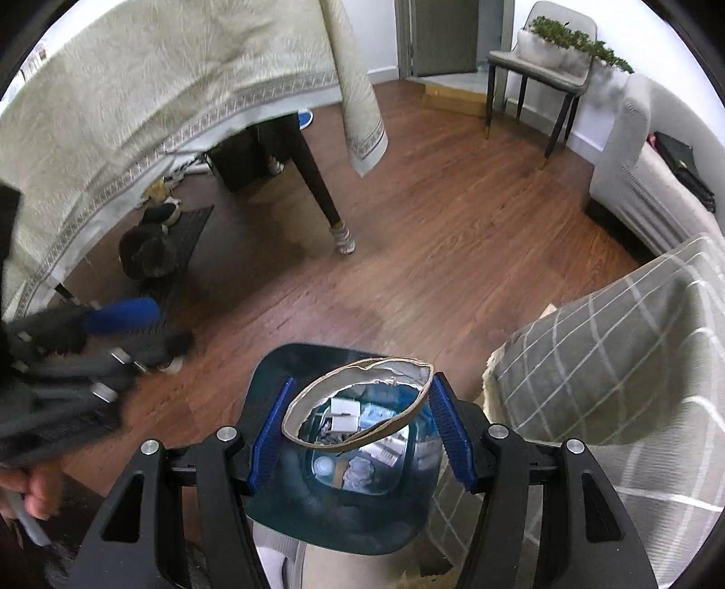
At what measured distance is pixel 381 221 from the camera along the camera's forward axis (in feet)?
2.591

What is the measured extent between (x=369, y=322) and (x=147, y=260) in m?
0.694

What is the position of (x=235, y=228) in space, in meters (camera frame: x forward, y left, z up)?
(0.847, 0.429, 0.263)

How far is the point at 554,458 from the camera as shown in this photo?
0.060 m

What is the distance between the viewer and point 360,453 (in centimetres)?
48.7

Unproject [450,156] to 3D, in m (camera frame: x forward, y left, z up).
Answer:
(0.946, -0.347, 0.591)

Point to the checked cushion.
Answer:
(635, 363)

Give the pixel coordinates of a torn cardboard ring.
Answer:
(390, 426)

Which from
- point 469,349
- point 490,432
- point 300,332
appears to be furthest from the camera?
point 300,332

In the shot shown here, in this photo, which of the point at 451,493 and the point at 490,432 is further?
the point at 451,493

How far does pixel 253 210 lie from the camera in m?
0.883

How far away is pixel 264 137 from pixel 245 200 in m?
0.252

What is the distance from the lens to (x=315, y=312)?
0.664m

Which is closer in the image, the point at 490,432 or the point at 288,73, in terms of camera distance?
the point at 490,432

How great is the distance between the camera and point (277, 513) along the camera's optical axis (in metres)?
0.253

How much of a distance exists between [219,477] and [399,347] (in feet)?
1.852

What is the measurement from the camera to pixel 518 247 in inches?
27.74

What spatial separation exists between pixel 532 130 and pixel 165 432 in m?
2.014

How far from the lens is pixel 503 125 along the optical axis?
3.618 ft
